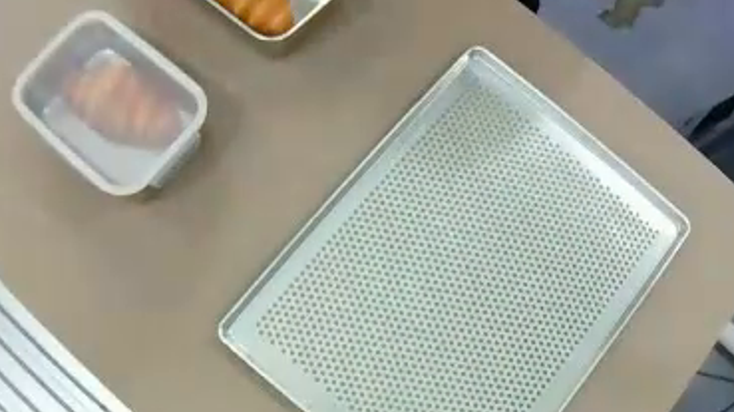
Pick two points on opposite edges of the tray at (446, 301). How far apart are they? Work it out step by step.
True size ≈ 30.6 cm
Edge pixels: (342, 185), (579, 383)
Apparent size = √((579 − 342)² + (383 − 185)²) = 309 px
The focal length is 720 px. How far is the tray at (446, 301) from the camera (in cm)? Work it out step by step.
Depth = focal length × true size / apparent size = 720 × 30.6 / 309 = 71.3 cm
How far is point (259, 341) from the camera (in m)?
0.674
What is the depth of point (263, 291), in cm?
68.2
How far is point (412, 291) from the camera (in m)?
0.700
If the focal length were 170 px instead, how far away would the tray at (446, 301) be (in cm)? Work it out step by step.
Depth = focal length × true size / apparent size = 170 × 30.6 / 309 = 16.8 cm
